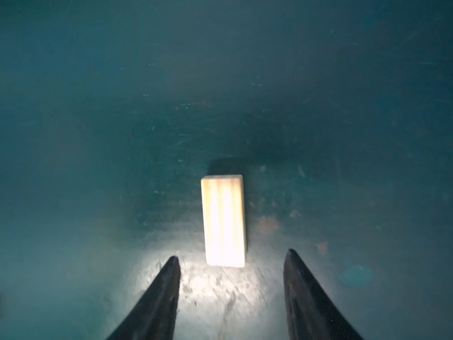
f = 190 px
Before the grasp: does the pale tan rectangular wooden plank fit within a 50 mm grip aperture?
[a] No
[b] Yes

b

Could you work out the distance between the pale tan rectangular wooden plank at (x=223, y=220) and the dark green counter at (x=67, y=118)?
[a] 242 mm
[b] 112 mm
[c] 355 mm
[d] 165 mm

d

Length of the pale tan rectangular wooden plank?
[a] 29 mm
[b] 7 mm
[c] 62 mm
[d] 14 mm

c

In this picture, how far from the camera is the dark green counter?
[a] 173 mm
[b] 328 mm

a

